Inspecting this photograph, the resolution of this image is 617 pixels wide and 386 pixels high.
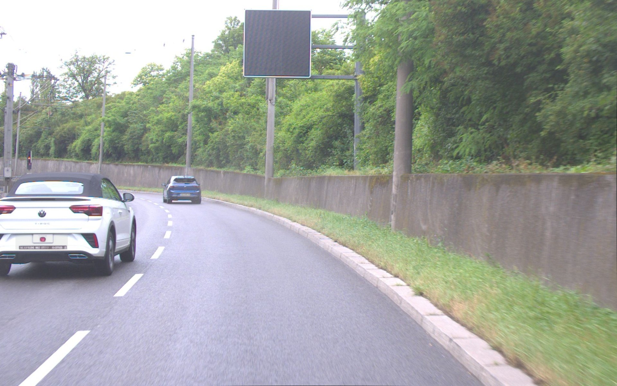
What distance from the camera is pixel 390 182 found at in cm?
2512

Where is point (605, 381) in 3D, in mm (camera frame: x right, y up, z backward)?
(1768, -1129, -6502)

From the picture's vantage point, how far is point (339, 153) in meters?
43.3

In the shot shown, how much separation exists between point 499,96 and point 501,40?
388 cm

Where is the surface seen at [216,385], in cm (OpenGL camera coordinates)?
(-66, -143, -807)

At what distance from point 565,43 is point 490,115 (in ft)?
22.6

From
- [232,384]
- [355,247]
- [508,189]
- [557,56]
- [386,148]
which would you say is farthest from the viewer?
[386,148]

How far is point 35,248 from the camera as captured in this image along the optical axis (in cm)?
1479

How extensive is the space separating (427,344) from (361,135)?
3041 centimetres

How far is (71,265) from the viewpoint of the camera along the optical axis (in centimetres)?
1485

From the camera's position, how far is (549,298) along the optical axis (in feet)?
32.4

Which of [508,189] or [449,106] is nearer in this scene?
[508,189]

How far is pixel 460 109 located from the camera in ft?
83.4

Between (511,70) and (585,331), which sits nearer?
(585,331)

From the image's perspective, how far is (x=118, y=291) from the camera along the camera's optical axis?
14.2 meters

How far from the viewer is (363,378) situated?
8.41 metres

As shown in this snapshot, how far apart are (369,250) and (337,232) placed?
5.21 metres

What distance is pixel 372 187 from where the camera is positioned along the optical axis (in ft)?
91.7

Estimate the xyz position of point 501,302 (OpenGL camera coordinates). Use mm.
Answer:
(1831, -1052, -10320)

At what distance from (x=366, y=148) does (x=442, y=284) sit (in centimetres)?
2421

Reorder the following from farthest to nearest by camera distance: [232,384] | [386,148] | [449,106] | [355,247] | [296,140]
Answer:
1. [296,140]
2. [386,148]
3. [449,106]
4. [355,247]
5. [232,384]

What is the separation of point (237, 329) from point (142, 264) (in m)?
7.92

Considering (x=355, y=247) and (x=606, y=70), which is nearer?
(x=606, y=70)
